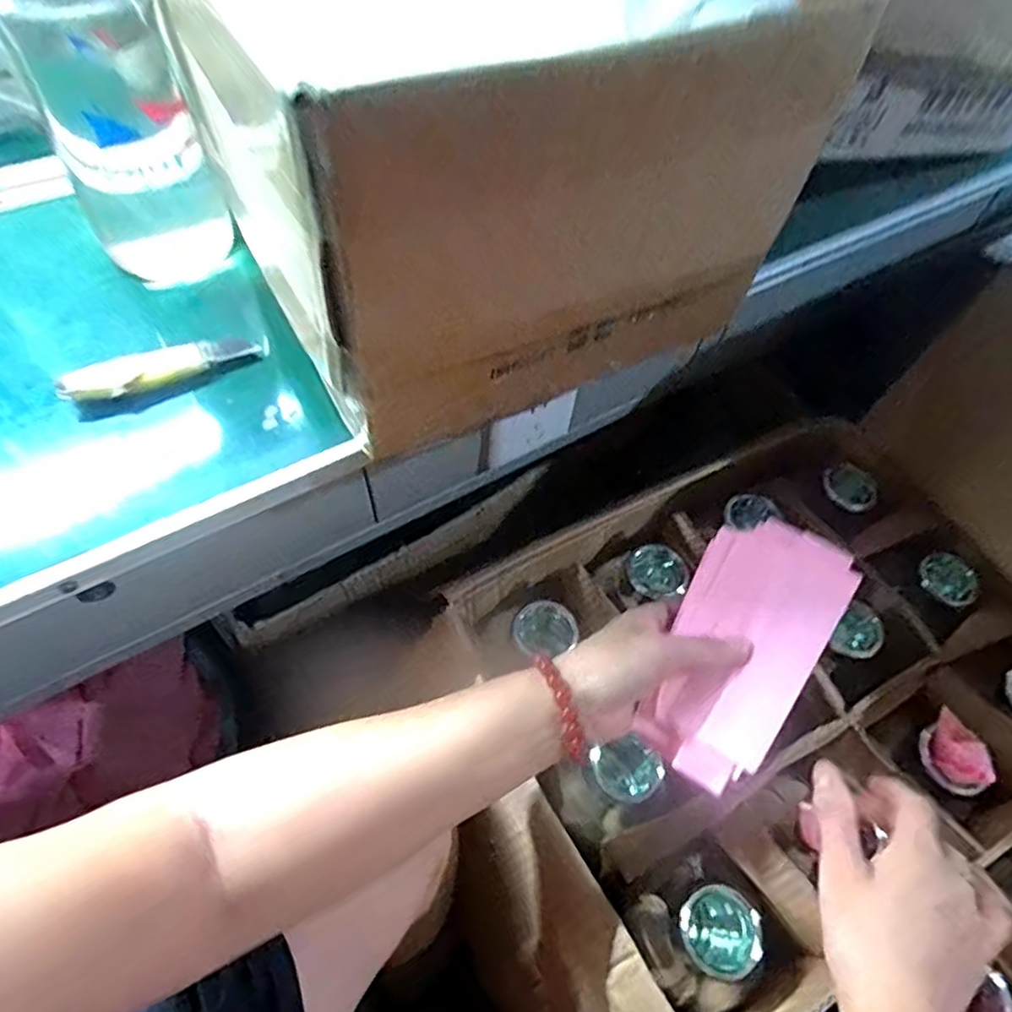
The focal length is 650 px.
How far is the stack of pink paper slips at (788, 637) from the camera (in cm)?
39.4
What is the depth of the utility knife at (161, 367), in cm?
41.3
